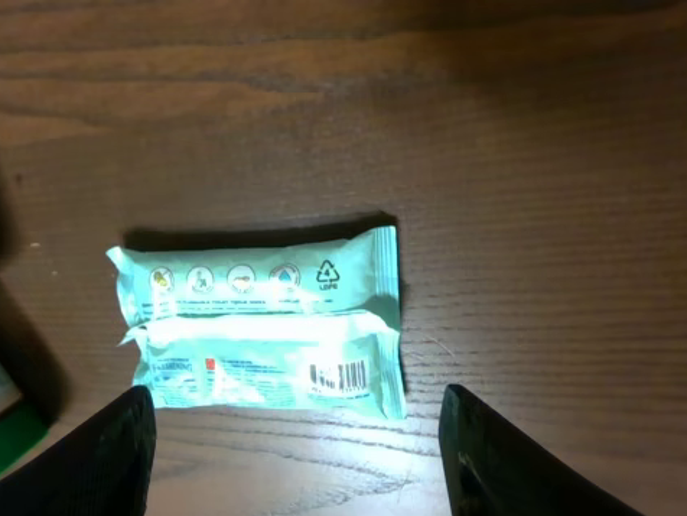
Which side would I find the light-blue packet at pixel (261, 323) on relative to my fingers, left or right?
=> left
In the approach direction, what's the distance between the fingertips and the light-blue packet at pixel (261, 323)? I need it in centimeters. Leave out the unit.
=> 10.1
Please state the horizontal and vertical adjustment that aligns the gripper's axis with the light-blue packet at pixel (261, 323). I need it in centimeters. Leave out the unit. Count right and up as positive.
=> -1.3, -3.8
